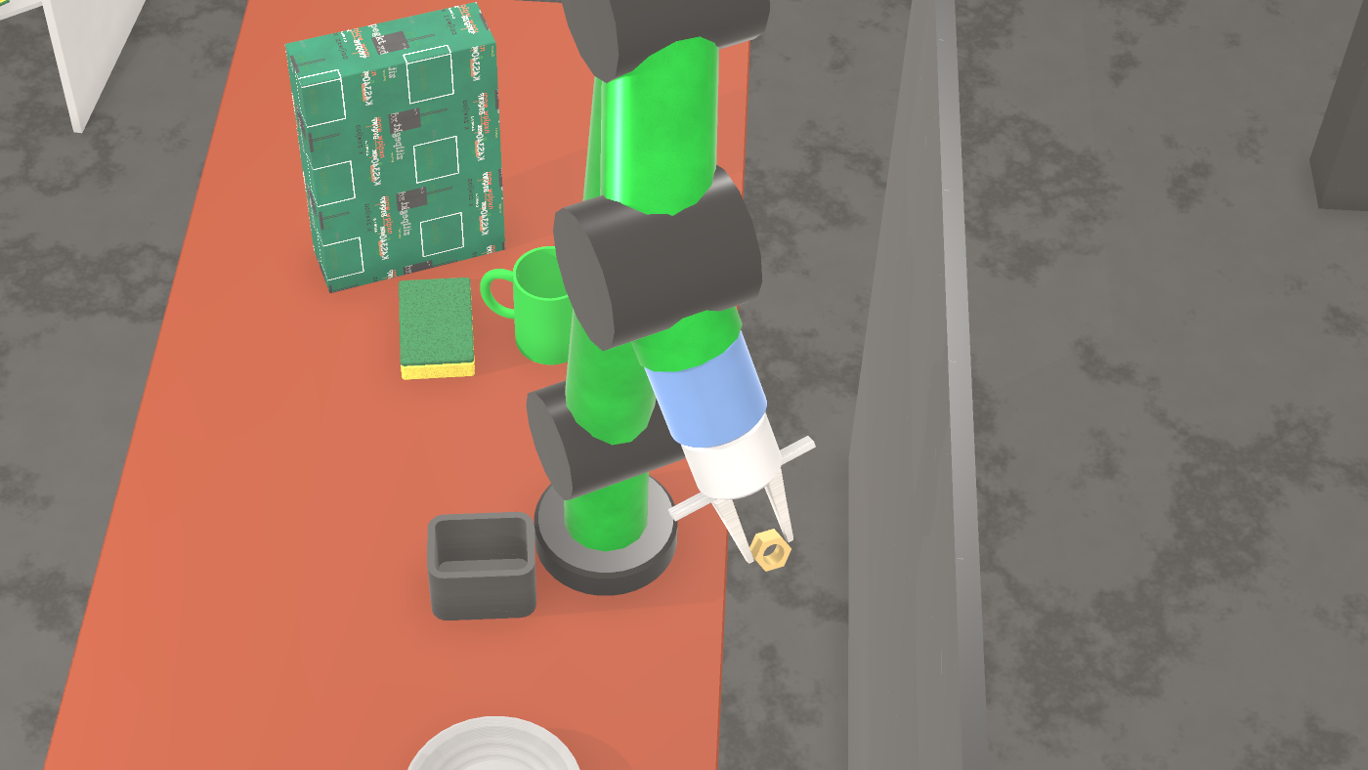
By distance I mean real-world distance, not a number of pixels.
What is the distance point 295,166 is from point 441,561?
553 mm

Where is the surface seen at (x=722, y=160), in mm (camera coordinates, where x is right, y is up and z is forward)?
(42, 242, 2422)

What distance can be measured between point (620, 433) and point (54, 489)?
4.891 ft

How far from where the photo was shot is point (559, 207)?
2369 mm

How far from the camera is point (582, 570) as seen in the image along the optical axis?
2.027 meters

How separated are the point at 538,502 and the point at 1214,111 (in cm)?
200.0

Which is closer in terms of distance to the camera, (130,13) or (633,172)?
(633,172)

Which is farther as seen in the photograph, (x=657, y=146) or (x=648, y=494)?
(x=648, y=494)

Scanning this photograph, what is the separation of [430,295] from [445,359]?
86 mm

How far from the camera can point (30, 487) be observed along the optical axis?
3.139 meters

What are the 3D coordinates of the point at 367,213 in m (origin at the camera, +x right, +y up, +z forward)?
(-0.312, 0.169, 2.216)

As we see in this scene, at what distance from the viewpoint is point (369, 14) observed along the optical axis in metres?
2.559

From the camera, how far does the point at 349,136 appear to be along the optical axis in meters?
2.131

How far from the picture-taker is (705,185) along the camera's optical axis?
1.492 m

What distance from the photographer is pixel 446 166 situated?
7.240ft

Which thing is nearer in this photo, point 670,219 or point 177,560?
point 670,219

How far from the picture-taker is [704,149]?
1486mm
